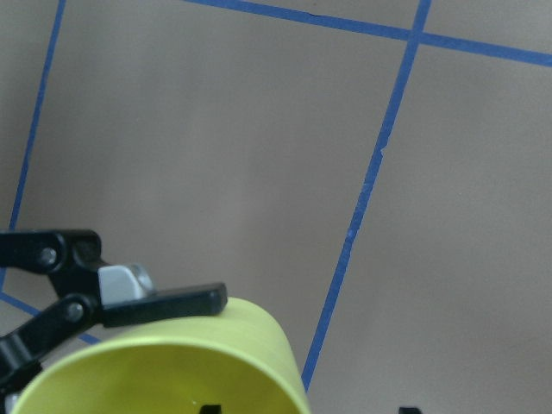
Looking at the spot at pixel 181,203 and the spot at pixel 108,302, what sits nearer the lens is the spot at pixel 108,302.
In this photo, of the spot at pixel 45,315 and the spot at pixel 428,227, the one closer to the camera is the spot at pixel 45,315.
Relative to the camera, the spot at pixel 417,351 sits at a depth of 0.36 meters.
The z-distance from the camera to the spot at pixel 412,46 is 0.35 meters.
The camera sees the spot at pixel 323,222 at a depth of 0.38 meters.
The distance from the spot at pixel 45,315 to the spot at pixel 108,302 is 0.02 meters.
